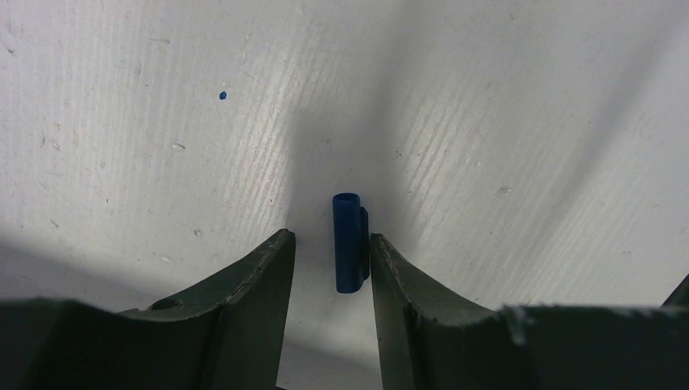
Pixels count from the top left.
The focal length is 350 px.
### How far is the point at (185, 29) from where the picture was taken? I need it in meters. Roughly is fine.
about 0.12 meters

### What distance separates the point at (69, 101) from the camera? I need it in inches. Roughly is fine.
about 5 inches

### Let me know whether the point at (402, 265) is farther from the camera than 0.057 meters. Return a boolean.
true

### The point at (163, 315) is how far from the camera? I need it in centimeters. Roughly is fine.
about 6 centimeters

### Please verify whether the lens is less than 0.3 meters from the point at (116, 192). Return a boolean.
true

